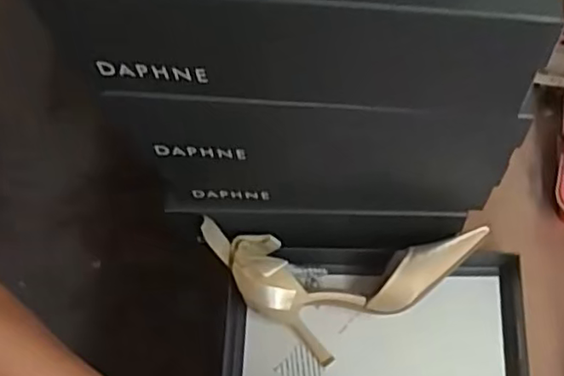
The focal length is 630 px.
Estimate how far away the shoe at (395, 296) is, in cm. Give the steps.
Edge pixels: (201, 222), (489, 233)
Real size across the line of sight ≈ 29.4 cm
Size in pixels = √((489 - 201)² + (233 - 222)²) = 288 px
Distance from the camera = focal length × real size / size in pixels = 630 × 29.4 / 288 = 64.3 cm
